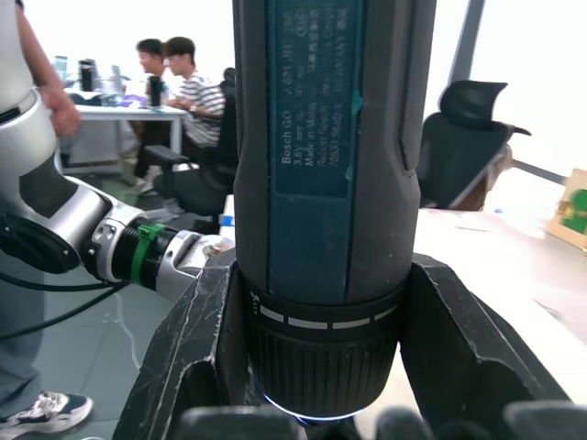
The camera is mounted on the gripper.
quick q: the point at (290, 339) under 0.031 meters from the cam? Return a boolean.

false

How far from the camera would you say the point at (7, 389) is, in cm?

roughly 87.7 centimeters

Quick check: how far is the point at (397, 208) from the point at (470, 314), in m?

roughly 0.023 meters

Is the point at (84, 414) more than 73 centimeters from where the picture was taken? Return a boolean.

true

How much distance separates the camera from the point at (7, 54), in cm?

roughly 21.4 centimeters

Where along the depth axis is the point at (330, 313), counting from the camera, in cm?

roughly 7.0 centimeters

